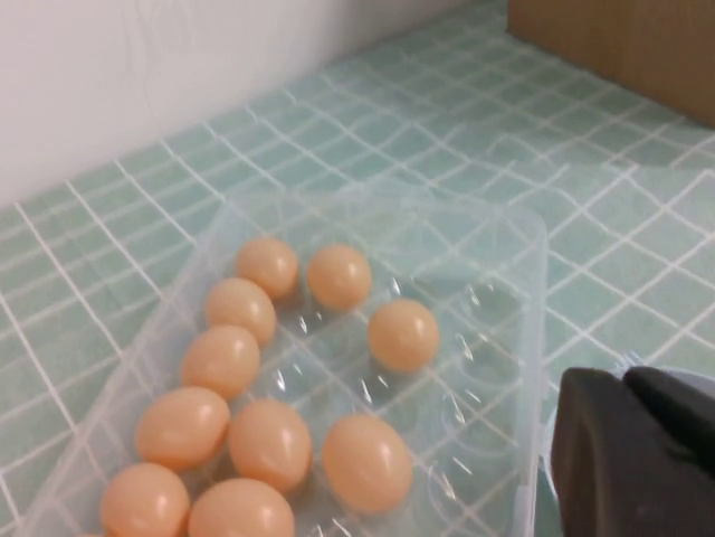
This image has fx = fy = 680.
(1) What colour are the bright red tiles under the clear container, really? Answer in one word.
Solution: Green
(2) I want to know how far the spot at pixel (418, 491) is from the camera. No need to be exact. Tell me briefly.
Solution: 37 centimetres, roughly.
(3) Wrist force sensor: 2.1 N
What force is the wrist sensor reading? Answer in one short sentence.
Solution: The wrist force sensor reads 2.1 N.
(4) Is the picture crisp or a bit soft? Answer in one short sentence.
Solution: The picture is a bit soft and hazy.
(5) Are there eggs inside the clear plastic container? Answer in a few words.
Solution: Yes, several eggs.
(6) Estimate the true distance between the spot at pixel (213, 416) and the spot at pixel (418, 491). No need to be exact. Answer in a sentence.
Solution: I get 12 centimetres.
